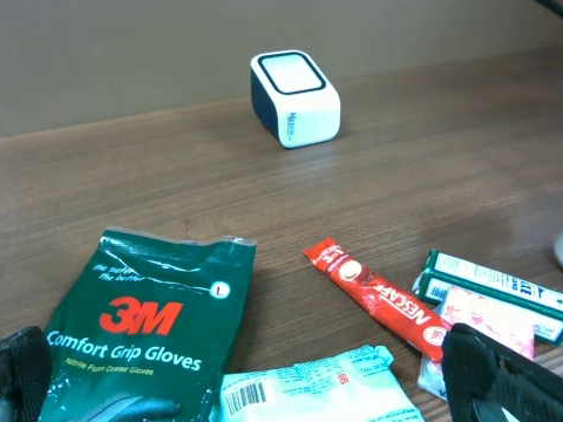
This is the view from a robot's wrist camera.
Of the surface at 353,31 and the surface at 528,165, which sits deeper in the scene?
the surface at 353,31
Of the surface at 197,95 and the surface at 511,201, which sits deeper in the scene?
the surface at 197,95
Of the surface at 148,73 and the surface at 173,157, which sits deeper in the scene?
the surface at 148,73
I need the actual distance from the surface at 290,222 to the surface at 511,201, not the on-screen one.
23.6 cm
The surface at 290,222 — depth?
37.6 cm
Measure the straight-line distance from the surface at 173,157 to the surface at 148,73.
16.5 cm
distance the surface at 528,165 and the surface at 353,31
34.9 cm
